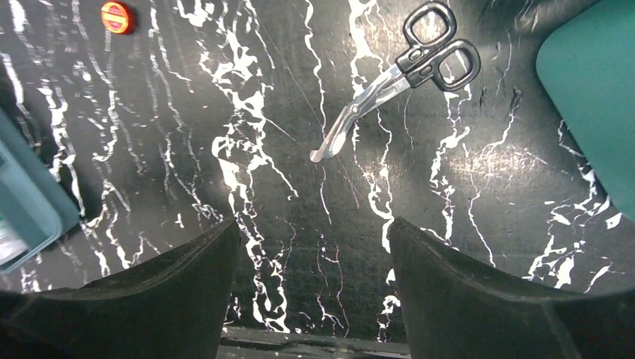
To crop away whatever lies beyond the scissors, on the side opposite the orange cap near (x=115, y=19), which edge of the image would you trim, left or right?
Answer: Right.
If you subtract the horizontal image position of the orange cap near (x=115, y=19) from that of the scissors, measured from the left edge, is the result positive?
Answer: Yes.
